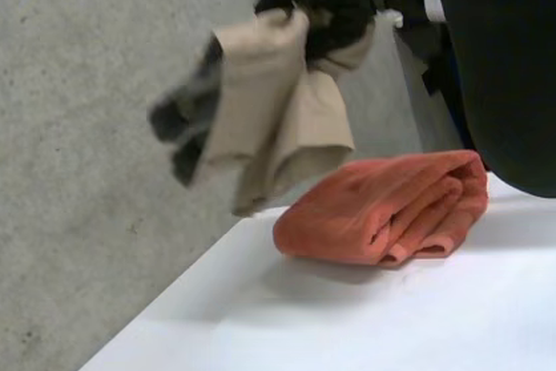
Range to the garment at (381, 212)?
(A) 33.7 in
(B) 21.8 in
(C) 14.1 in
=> B
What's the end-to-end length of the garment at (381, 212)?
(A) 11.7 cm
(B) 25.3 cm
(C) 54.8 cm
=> B
